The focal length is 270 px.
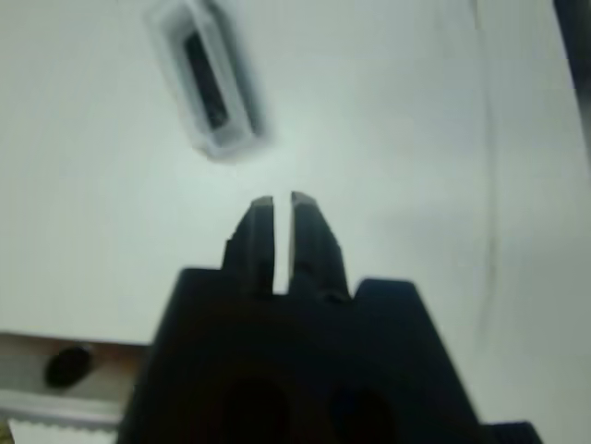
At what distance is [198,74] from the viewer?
0.195m

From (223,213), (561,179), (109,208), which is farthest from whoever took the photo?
(109,208)

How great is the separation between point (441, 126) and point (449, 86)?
0.078 feet

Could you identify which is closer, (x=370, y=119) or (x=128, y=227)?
(x=370, y=119)

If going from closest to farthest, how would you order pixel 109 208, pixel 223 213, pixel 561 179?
pixel 561 179 → pixel 223 213 → pixel 109 208

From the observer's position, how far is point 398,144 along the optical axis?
184 millimetres

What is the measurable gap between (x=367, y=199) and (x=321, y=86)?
85 millimetres

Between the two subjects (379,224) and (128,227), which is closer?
(379,224)

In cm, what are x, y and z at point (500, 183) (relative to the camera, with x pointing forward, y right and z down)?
(17.0, 13.8, -2.5)

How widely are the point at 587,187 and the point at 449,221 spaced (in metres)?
0.077

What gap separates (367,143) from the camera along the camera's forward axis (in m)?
0.190

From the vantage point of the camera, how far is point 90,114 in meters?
0.258

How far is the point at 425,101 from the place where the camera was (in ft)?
0.570

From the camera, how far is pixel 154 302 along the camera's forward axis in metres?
0.282

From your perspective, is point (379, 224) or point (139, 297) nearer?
point (379, 224)

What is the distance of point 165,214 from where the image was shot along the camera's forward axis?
25.6 centimetres

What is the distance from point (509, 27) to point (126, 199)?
0.319 metres

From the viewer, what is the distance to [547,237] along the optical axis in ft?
0.545

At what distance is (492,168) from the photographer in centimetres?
16.9

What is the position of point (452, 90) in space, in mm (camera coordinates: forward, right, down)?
(168, 107, -83)

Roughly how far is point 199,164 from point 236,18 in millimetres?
111

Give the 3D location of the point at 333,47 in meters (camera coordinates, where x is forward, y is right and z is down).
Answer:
(0.182, 0.037, -0.118)

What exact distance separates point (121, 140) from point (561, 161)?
0.332 m
